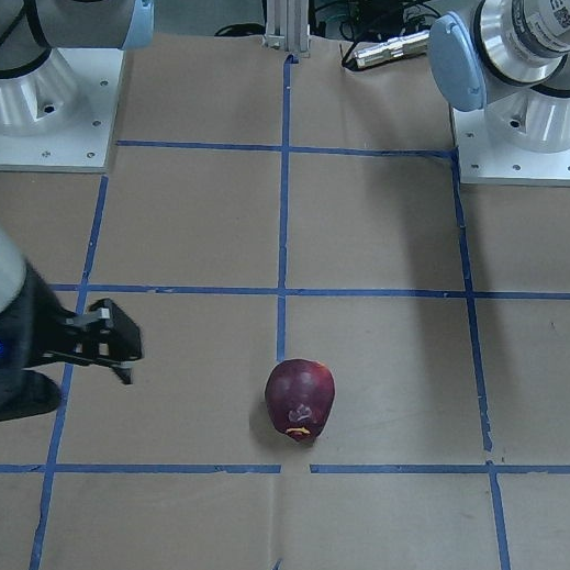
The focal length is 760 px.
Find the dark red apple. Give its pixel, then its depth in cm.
(298, 392), 82.8 cm
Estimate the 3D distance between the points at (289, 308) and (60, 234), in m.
0.32
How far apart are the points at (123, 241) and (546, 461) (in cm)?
59.6
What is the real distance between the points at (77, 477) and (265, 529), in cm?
21.5
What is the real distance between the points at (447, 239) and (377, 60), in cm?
33.9
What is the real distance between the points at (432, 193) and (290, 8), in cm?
35.9
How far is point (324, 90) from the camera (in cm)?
115.2
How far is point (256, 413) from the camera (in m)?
0.88
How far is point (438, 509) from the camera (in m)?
0.84
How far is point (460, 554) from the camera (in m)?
0.81
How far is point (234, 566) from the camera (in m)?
0.80
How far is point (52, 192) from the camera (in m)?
1.04
